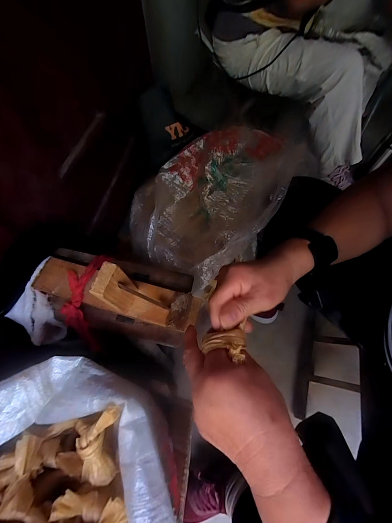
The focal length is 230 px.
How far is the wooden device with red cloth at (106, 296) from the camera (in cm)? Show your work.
Endpoints: (37, 275), (198, 316)
Physical size ~ 25.2 cm
Size in pixels = sqrt((198 - 37)**2 + (316 - 275)**2) = 166 px
Distance = focal length * physical size / size in pixels = 230 * 25.2 / 166 = 34.9 cm
